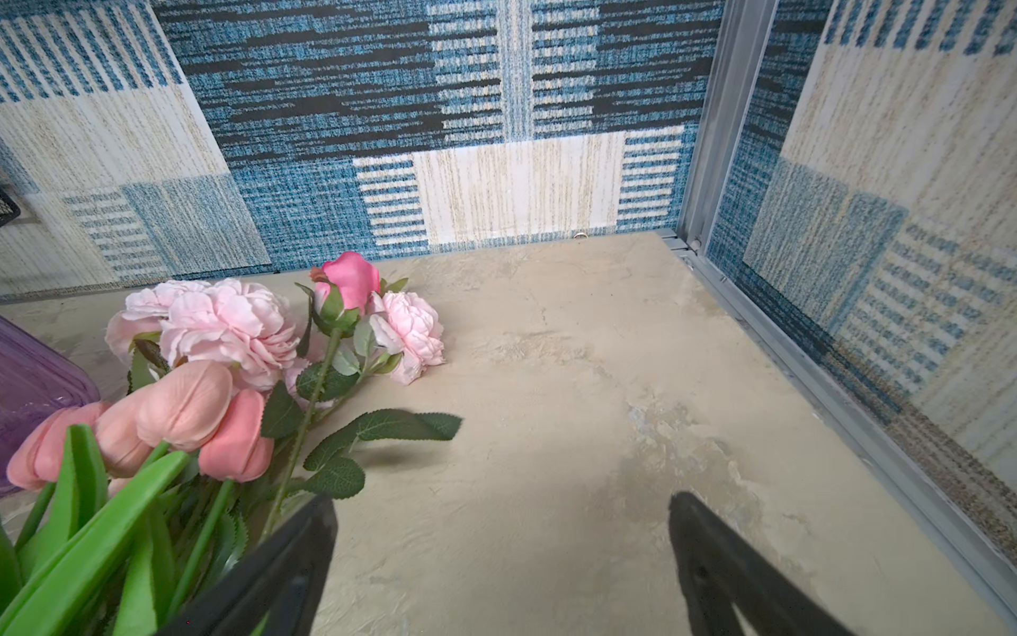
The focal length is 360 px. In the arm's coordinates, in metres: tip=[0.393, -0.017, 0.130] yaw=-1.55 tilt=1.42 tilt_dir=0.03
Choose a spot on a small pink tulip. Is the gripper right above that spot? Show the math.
Small pink tulip: at (125, 451)
Spot straight below the gripper: below the image
Offset right in the image ≈ -0.195 m
Offset up in the image ≈ 0.059 m
Image right, in the arm's axes = (cos(yaw), sin(yaw)) = (cos(-1.55), sin(-1.55)) = (0.021, -1.000)
Image up, in the arm's axes = (-sin(yaw), cos(yaw)) = (1.000, 0.021)
Move = offset right × image right + offset up × image up = -0.195 × (0.021, -1.000) + 0.059 × (1.000, 0.021) = (0.055, 0.196) m
New position = tip + move = (0.393, -0.017) + (0.055, 0.196) = (0.448, 0.179) m
Length of the move = √(0.055² + 0.196²) = 0.204 m
Lined up (within 0.02 m)? 0.204 ≥ 0.02, so no
